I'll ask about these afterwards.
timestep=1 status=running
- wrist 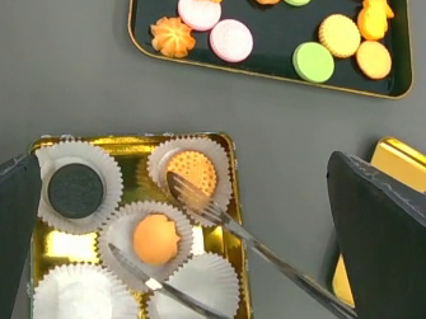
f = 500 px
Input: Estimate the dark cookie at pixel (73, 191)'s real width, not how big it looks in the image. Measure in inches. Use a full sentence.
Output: The width of the dark cookie at pixel (73, 191) is 1.8 inches.
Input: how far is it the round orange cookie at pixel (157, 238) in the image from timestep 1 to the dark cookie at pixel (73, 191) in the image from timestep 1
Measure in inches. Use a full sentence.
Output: The round orange cookie at pixel (157, 238) in the image from timestep 1 and the dark cookie at pixel (73, 191) in the image from timestep 1 sit about 3.1 inches from each other.
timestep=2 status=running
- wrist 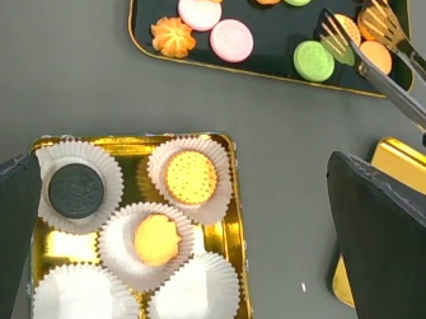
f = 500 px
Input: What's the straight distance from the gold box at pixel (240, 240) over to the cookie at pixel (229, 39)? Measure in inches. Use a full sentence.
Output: A straight line from the gold box at pixel (240, 240) to the cookie at pixel (229, 39) would be 7.7 inches long.
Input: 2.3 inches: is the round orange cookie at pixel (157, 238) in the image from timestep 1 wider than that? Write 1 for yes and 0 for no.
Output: 0
